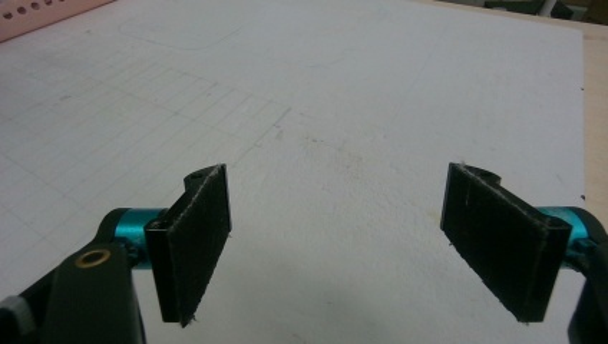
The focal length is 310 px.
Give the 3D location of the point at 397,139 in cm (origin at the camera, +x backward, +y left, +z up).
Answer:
(-21.8, -6.6, 2.2)

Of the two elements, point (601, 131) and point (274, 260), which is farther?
point (601, 131)

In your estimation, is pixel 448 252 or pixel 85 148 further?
pixel 85 148

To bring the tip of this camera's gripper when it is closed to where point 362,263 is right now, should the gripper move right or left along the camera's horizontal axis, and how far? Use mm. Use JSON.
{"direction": "right", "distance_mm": 21}

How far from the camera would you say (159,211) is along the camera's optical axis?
3.09 inches

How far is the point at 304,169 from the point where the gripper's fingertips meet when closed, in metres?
0.090

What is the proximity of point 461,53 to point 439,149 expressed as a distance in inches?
5.61

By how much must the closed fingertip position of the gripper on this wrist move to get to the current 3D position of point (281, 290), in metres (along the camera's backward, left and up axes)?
(-0.037, 0.019, -0.050)

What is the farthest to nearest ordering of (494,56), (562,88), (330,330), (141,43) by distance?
(141,43), (494,56), (562,88), (330,330)

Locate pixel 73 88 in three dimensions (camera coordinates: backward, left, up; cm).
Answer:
(-28.1, 20.9, 7.6)

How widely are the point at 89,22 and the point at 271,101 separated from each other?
302 mm

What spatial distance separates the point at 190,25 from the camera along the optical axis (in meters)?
0.366

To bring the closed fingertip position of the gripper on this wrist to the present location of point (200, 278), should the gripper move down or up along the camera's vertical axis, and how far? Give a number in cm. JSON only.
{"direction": "down", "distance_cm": 2.1}

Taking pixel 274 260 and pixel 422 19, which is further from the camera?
pixel 422 19

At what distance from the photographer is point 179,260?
70 mm

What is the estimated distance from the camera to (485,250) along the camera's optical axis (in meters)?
0.082

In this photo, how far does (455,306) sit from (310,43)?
0.271 metres

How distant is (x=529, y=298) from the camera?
68mm

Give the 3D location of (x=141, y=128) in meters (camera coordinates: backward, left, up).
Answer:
(-0.237, 0.124, 0.033)

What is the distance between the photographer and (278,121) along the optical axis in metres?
0.236

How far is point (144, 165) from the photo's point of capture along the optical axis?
210 mm

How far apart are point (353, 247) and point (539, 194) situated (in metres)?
0.118

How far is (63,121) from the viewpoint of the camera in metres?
0.247

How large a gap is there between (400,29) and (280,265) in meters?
0.294

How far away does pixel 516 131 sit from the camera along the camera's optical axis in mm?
220

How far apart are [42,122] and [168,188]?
143mm

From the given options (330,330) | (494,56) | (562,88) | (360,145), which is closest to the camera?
(330,330)
